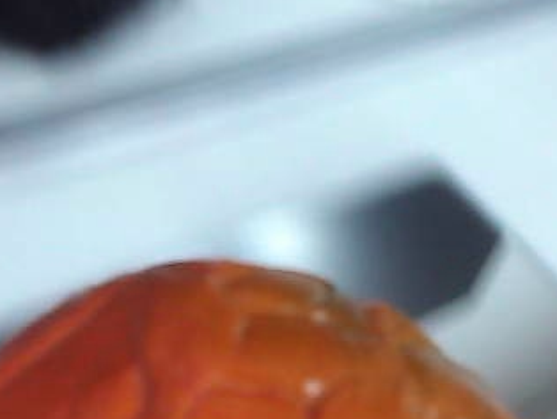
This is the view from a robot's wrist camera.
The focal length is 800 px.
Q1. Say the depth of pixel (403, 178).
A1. about 26.2 centimeters

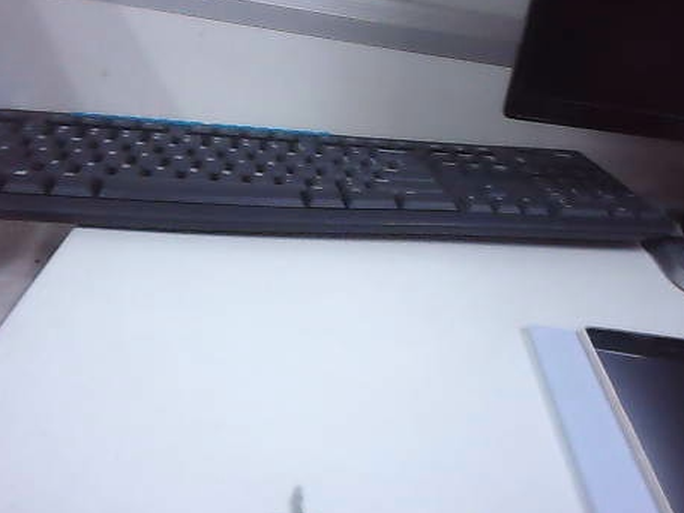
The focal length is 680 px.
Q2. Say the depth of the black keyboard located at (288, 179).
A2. about 41.3 centimeters

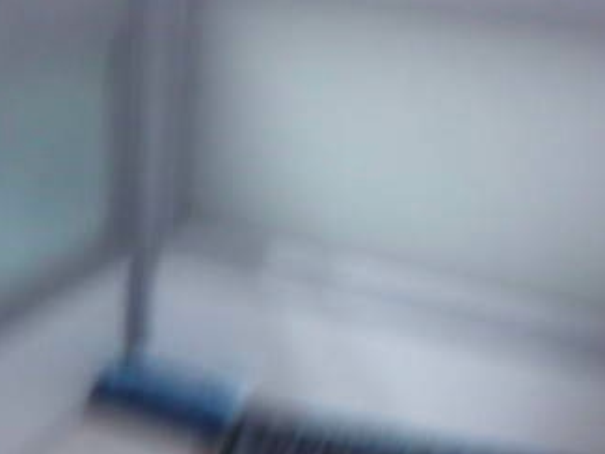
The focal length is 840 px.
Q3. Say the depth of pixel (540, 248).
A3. about 67.9 centimeters

